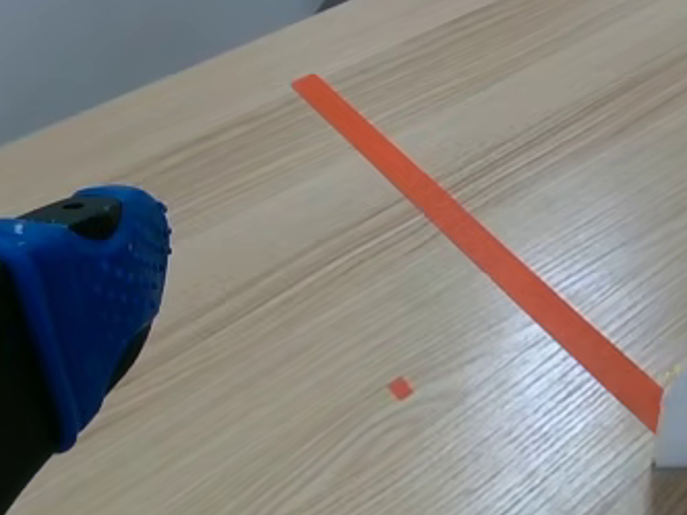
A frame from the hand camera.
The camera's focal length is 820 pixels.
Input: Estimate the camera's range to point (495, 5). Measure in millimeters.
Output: Roughly 573mm.
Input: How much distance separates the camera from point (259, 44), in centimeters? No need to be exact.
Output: Roughly 57cm.
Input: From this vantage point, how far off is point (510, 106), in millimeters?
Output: Roughly 497mm.
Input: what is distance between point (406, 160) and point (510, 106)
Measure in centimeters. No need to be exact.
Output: Roughly 8cm.
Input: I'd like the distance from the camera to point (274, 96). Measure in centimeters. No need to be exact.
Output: Roughly 53cm.
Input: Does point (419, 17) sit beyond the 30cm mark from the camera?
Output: Yes.
